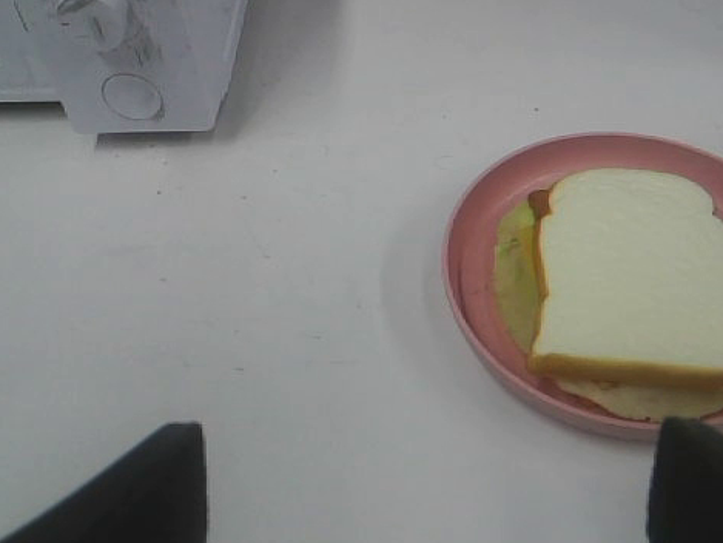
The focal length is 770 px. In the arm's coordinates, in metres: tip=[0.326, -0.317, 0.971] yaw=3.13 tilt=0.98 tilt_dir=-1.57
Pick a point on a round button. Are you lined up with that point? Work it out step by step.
Round button: at (131, 96)
Where the gripper would land if it went straight down: below the picture
Offset right in the picture: about -0.183 m
Offset up in the picture: about 0.334 m
Picture right, in the arm's axes = (cos(yaw), sin(yaw)) = (cos(3.13), sin(3.13)) = (-1.000, 0.012)
Picture up, in the arm's axes = (-sin(yaw), cos(yaw)) = (-0.012, -1.000)
Move = offset right * picture right + offset up * picture up = -0.183 * (-1.000, 0.012) + 0.334 * (-0.012, -1.000) = (0.179, -0.336) m
New position = tip + move = (0.326, -0.317) + (0.179, -0.336) = (0.505, -0.653) m
Distance to move = sqrt(0.179^2 + (-0.336)^2) = 0.381 m
Lined up (within 0.02 m)? 0.381 >= 0.02, so no
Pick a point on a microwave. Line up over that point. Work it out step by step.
Microwave: at (108, 26)
Where the gripper would land if it went straight down: below the picture
Offset right in the picture: about -0.175 m
Offset up in the picture: about 0.322 m
Picture right, in the arm's axes = (cos(yaw), sin(yaw)) = (cos(3.13), sin(3.13)) = (-1.000, 0.012)
Picture up, in the arm's axes = (-sin(yaw), cos(yaw)) = (-0.012, -1.000)
Move = offset right * picture right + offset up * picture up = -0.175 * (-1.000, 0.012) + 0.322 * (-0.012, -1.000) = (0.171, -0.324) m
New position = tip + move = (0.326, -0.317) + (0.171, -0.324) = (0.497, -0.641) m
Distance to move = sqrt(0.171^2 + (-0.324)^2) = 0.366 m
Lined up already (within 0.02 m)? 0.366 >= 0.02, so no
